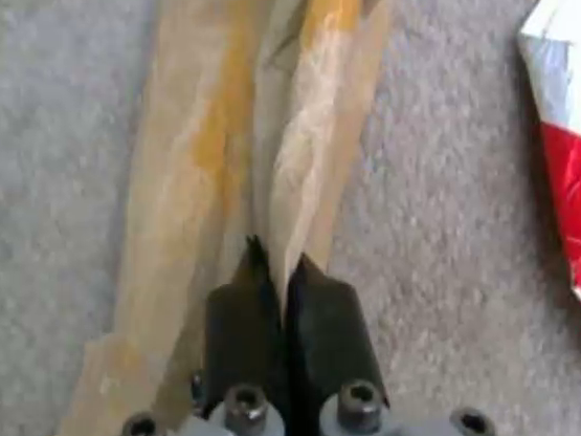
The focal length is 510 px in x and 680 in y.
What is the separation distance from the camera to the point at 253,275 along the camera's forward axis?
0.399ft

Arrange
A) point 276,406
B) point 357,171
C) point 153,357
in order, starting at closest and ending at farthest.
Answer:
point 276,406
point 153,357
point 357,171

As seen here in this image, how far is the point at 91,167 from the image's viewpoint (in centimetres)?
14.2

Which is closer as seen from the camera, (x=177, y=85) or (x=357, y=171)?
(x=177, y=85)

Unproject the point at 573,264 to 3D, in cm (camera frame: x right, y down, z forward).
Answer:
(8.9, 1.2, 17.4)

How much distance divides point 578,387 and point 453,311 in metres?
0.053

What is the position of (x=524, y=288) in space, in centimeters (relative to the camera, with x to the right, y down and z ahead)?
(8.0, 1.9, 18.6)

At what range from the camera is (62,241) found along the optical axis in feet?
0.447

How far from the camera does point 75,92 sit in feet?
0.472

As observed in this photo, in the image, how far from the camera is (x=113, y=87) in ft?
0.486

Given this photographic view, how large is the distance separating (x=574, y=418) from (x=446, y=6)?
11.7 cm

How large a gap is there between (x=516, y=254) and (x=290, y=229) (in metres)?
0.101

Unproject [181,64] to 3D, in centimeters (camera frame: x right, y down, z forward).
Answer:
(-3.0, -3.1, 14.0)

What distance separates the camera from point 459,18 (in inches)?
7.62

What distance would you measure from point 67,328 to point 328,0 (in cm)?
9.5

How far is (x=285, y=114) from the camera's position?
0.133 m

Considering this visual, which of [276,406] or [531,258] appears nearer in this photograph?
[276,406]

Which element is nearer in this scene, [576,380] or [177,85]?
[177,85]

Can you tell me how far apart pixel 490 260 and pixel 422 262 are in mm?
26

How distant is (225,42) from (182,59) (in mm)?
12

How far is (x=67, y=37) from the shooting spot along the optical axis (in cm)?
14.6

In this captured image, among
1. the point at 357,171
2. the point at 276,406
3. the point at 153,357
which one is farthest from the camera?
the point at 357,171

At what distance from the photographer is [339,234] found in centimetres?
16.6
